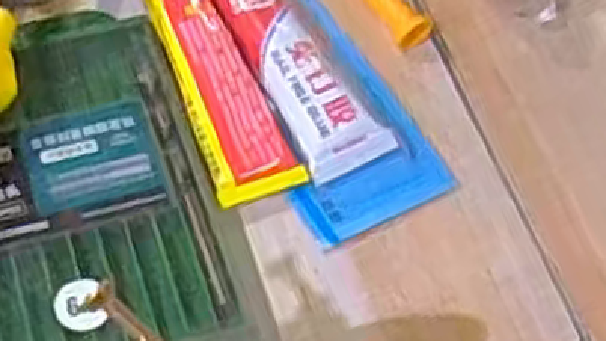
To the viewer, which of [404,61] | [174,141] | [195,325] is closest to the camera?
[195,325]

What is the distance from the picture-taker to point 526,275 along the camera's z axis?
0.322 meters

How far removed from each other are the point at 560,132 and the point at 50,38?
164 millimetres

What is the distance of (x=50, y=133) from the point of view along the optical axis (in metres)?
0.313

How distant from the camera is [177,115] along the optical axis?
324 mm

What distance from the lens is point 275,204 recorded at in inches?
12.70

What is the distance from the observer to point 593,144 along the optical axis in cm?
35.4

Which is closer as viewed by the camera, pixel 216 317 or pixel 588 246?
pixel 216 317

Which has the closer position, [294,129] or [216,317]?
[216,317]

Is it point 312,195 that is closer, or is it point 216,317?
point 216,317

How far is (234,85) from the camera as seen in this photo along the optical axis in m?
0.329

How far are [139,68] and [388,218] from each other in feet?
0.291

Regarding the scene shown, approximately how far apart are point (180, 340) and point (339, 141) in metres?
0.080

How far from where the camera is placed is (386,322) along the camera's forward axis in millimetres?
308

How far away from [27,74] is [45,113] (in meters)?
0.015

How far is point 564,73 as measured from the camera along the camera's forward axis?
0.368 meters

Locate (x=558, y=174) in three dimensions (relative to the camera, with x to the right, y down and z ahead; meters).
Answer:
(0.079, 0.001, 0.344)

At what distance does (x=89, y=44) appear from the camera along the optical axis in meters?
0.335

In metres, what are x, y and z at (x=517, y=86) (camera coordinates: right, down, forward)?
(0.070, -0.027, 0.361)

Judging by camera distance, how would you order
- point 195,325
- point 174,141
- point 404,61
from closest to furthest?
point 195,325 < point 174,141 < point 404,61

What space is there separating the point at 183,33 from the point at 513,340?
0.133 metres

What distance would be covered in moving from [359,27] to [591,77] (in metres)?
0.079

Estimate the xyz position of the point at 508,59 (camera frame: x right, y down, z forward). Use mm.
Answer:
(68, -37, 367)
